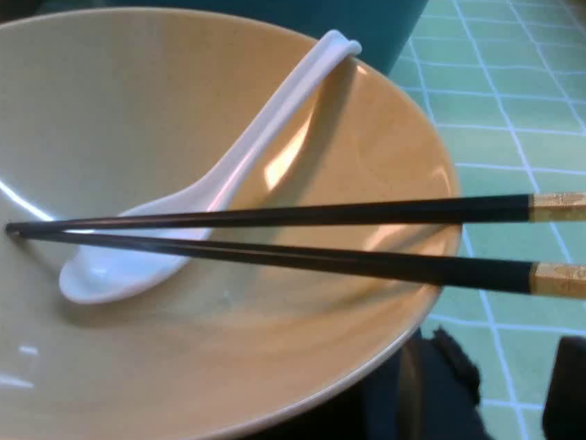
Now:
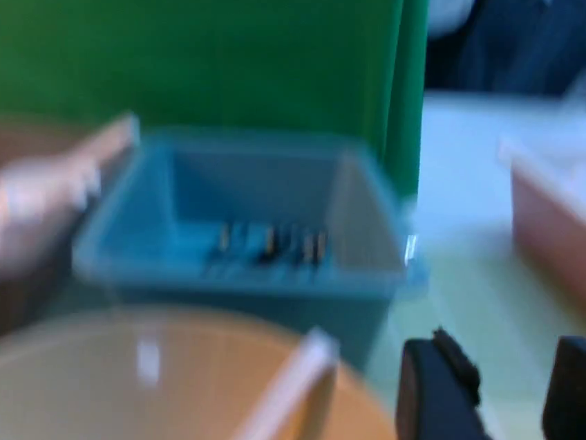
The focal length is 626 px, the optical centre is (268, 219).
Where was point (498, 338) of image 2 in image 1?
[529, 64]
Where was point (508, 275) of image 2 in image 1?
[548, 1]
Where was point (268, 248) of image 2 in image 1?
out of view
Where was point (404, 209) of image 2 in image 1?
out of view
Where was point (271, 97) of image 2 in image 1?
out of view
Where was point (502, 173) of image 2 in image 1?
out of view
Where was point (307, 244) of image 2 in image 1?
out of view
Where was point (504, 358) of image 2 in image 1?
[533, 83]
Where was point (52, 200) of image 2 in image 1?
out of view
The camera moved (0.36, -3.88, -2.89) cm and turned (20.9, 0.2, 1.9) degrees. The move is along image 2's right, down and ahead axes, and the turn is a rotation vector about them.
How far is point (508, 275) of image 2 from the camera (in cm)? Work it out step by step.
Match in image 1: (548, 1)
Lens distortion: small
Without the rotation = (548, 1) rotated by (-20.9, -0.2, -1.9) degrees = (526, 229)
Disparity in y = 229 - 275 = -46 px
Pixels from centre = 229 - 219 = 10 px
Depth = (focal length × move down - pixels from centre × move ahead) / disparity = (626 × (-3.88) - 10 × (-2.89)) / (-46) = (-2428.88 - (-28.9)) / (-46) = -2399.98 / (-46) = 52.2 cm
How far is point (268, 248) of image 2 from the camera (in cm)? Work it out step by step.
Match in image 1: out of view, so can't triangulate
Estimated depth ≈ 56.4 cm
